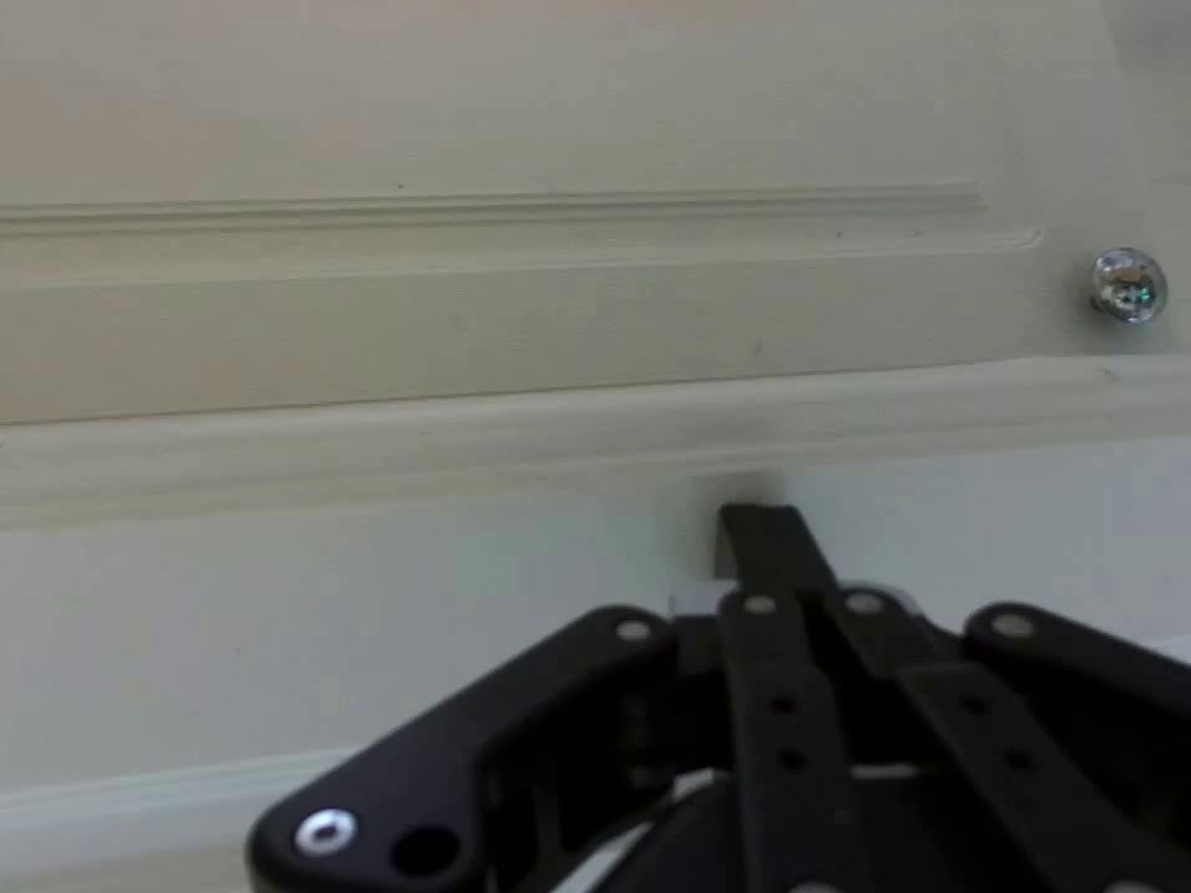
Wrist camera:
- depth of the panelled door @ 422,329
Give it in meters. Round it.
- approx. 0.31 m
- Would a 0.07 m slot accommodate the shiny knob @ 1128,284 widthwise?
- yep
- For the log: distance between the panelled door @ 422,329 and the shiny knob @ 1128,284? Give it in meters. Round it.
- approx. 0.27 m
